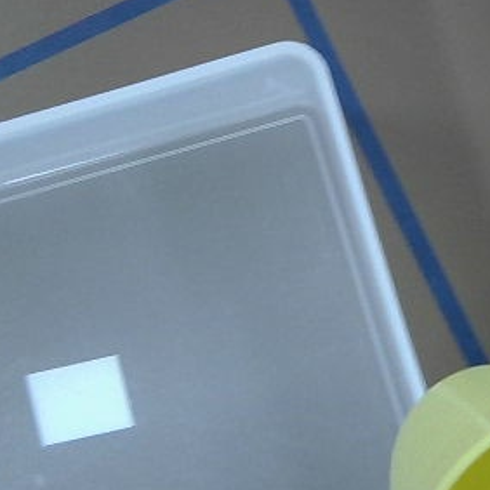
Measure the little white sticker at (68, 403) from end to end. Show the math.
Physical span ≈ 4.5 cm
Edges: (34, 411), (125, 390)
Apparent span = √((125 - 34)² + (411 - 390)²) = 93 px
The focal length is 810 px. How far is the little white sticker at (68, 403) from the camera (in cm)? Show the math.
Distance from the camera = focal length × physical span / apparent span = 810 × 4.5 / 93 = 39.2 cm
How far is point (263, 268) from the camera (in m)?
0.380
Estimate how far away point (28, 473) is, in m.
0.380
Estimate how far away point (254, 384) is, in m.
0.378
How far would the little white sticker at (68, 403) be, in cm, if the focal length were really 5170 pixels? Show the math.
Distance from the camera = focal length × physical span / apparent span = 5170 × 4.5 / 93 = 250.2 cm
